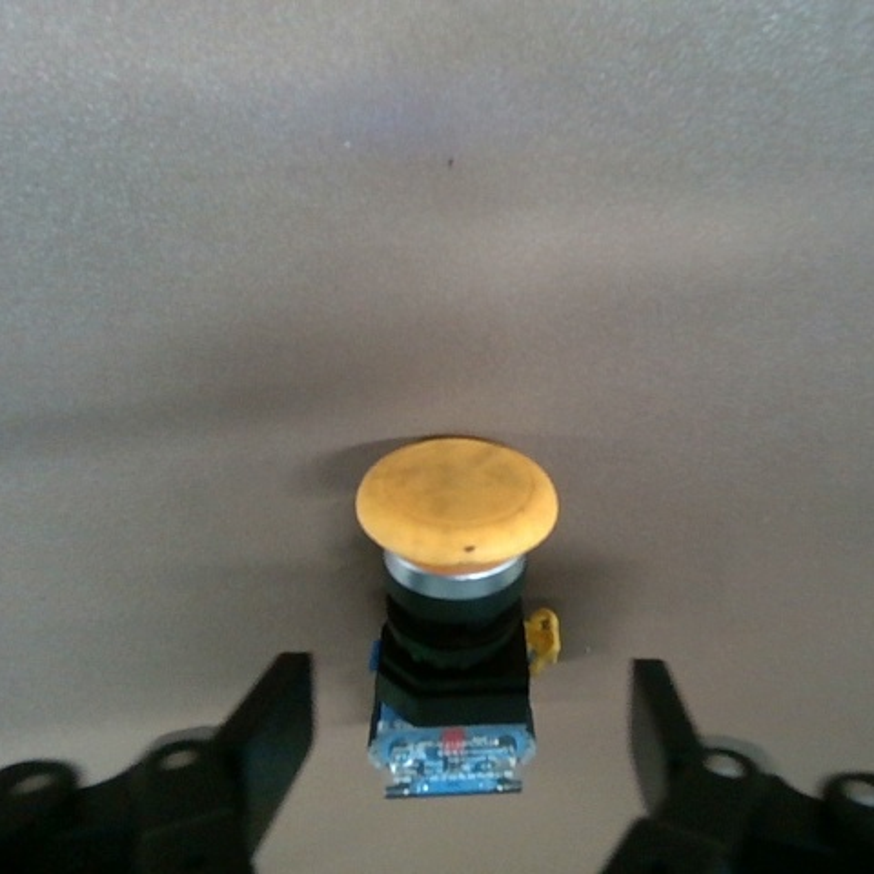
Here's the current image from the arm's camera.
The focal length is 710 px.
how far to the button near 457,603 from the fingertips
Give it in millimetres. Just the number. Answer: 46
